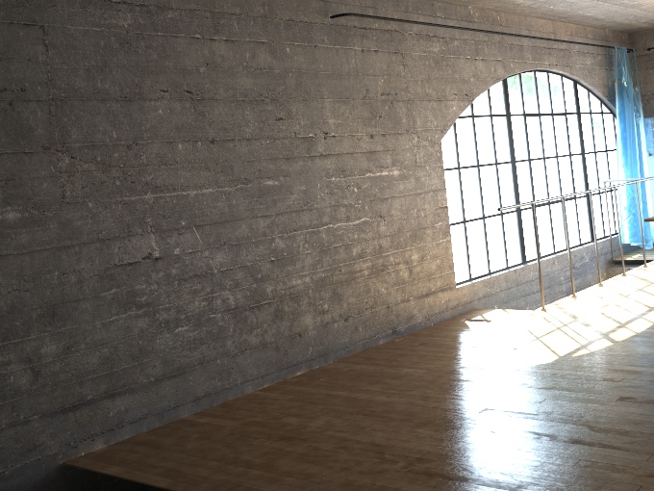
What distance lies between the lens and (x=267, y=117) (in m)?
5.22

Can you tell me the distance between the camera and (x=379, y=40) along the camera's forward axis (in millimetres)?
6097

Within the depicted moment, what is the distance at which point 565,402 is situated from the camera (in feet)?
13.9

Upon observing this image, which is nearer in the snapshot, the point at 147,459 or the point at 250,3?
the point at 147,459

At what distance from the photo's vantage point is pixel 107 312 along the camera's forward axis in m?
4.36

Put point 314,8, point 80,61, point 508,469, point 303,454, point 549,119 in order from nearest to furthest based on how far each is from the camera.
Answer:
point 508,469 < point 303,454 < point 80,61 < point 314,8 < point 549,119

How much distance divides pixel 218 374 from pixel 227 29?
6.54 feet

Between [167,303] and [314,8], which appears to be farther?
[314,8]

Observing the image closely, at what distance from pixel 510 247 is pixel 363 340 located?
2872cm

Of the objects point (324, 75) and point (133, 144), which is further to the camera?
point (324, 75)

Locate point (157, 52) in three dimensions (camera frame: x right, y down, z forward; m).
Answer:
(-0.93, -1.05, 4.58)

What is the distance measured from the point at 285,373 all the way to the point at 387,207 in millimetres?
1479

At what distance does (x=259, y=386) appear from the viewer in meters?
5.15

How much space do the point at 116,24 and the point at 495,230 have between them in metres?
28.6

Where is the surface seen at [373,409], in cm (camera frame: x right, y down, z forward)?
(24, 82, 447)

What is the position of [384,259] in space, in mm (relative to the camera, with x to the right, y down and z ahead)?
(406, 94, 6080)

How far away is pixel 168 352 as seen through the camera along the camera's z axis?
4647 millimetres

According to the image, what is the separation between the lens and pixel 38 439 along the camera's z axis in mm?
4090

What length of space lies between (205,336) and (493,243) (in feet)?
98.9

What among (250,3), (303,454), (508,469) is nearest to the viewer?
(508,469)

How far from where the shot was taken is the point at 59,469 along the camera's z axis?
417cm

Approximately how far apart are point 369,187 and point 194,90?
1661 millimetres

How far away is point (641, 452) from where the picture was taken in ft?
11.4
